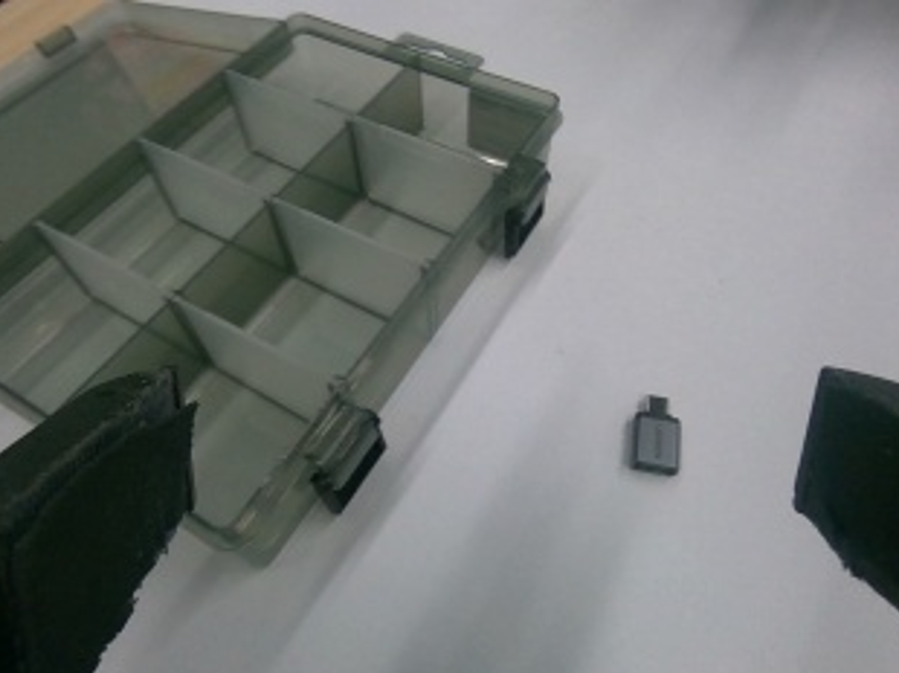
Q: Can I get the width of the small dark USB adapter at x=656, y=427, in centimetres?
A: 1.5
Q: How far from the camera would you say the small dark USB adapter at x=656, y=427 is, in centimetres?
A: 20.4
